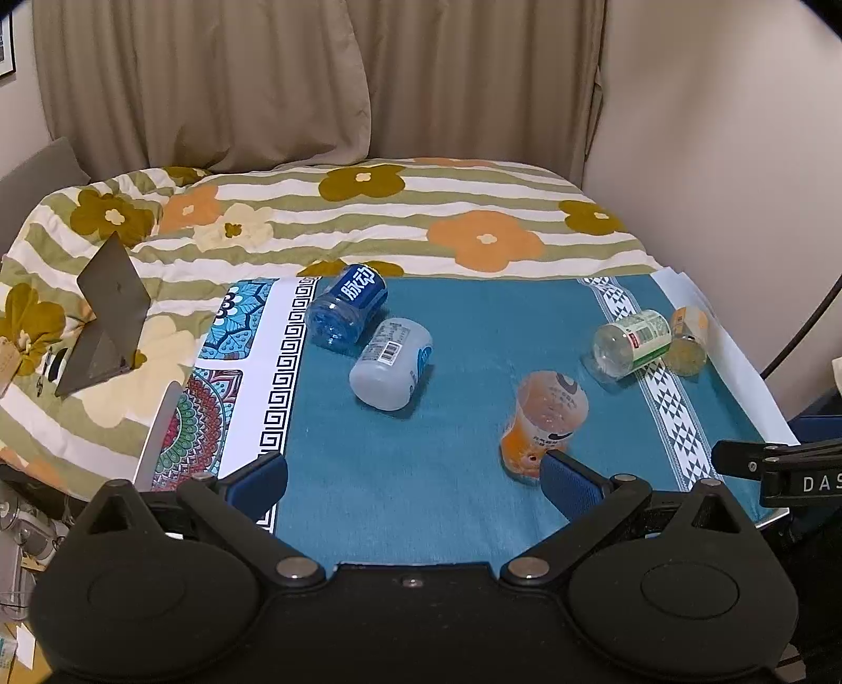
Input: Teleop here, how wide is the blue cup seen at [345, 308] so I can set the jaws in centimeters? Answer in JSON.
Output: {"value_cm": 6.0}
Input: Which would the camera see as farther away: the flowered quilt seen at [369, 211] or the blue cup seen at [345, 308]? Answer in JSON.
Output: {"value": "flowered quilt"}
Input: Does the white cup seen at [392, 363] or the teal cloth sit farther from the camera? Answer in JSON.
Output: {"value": "teal cloth"}
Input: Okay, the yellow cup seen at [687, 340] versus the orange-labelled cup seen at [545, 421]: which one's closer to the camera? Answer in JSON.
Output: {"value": "orange-labelled cup"}
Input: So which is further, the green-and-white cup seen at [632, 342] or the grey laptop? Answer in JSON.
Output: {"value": "grey laptop"}
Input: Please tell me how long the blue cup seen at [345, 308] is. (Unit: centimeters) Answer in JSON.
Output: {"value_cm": 10.5}
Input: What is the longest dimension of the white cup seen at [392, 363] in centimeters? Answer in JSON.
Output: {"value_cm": 9.2}
